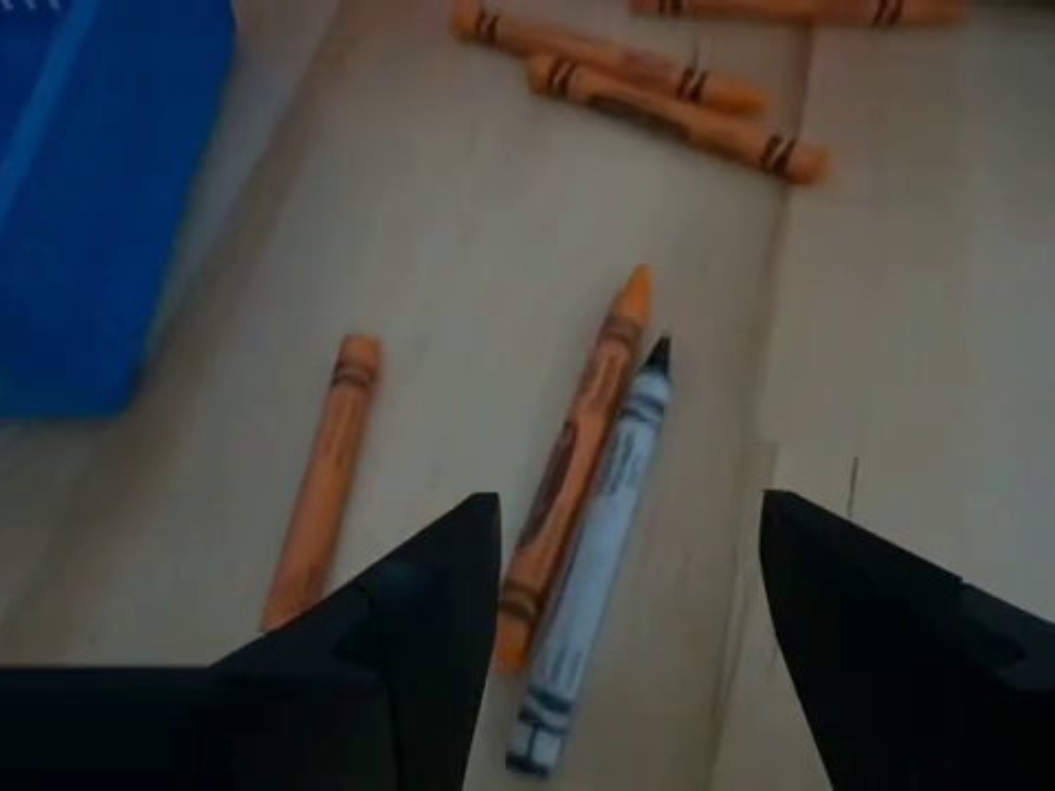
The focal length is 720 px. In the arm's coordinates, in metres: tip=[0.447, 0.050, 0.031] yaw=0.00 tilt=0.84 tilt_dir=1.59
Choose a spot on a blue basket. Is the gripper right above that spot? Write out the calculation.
Blue basket: at (9, 201)
Where the gripper would land: (623, 569)
Error right in the image ≈ -0.097 m
Error up in the image ≈ 0.044 m
Image right, in the arm's axes = (cos(yaw), sin(yaw)) = (cos(0.00), sin(0.00)) = (1.000, 0.000)
Image up, in the arm's axes = (-sin(yaw), cos(yaw)) = (0.000, 1.000)
Move = error right × image right + error up × image up = -0.097 × (1.000, 0.000) + 0.044 × (0.000, 1.000) = (-0.097, 0.044) m
Goal = tip + move = (0.447, 0.050) + (-0.097, 0.044) = (0.350, 0.094) m
Distance to move = √((-0.097)² + 0.044²) = 0.107 m
Lined up (within 0.02 m)? 0.107 ≥ 0.02, so no
